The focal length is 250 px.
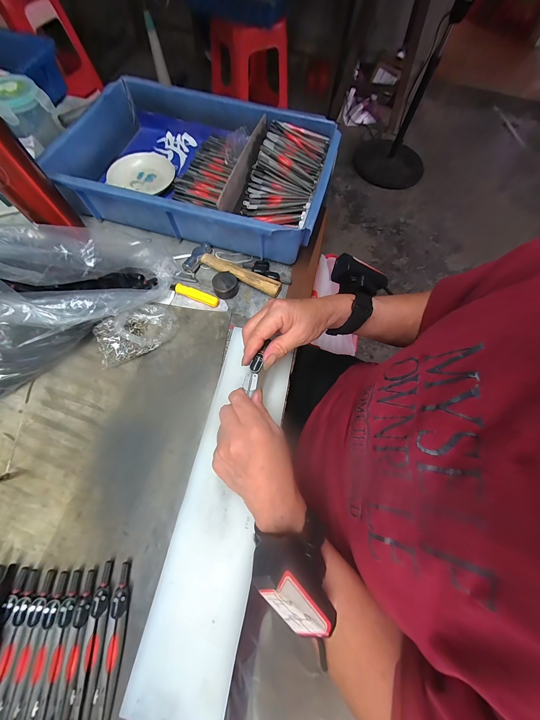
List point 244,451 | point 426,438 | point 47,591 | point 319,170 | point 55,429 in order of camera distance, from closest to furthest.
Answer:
point 426,438 < point 244,451 < point 47,591 < point 55,429 < point 319,170

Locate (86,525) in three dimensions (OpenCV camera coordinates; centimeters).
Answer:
(-20.8, 18.7, 28.0)

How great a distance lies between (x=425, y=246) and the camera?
4.380 feet

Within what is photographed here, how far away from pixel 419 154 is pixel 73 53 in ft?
7.105

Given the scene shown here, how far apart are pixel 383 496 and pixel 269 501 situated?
0.098 meters

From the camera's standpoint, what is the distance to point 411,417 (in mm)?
205

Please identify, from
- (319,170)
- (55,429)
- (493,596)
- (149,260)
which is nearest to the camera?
(493,596)

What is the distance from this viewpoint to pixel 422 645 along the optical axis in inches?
6.52

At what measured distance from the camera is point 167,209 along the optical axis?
0.362 metres

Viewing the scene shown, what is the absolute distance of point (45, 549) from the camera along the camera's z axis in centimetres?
26.9

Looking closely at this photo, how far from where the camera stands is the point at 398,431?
0.212 m

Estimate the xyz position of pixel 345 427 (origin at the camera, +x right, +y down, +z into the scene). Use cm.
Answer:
(8.8, 7.9, 29.1)

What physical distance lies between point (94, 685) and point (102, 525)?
0.128m

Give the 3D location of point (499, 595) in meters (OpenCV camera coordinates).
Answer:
(0.118, 0.121, 0.127)

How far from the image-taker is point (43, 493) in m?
0.290

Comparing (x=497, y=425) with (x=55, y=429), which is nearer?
(x=497, y=425)

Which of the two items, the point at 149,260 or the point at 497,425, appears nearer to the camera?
the point at 497,425

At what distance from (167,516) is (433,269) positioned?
150.8 centimetres

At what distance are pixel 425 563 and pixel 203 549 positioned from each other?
0.710 feet

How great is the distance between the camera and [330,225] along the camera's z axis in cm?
137.8

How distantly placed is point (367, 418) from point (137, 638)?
12.40 inches

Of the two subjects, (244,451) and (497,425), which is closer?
(497,425)

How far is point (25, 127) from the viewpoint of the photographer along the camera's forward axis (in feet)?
1.365
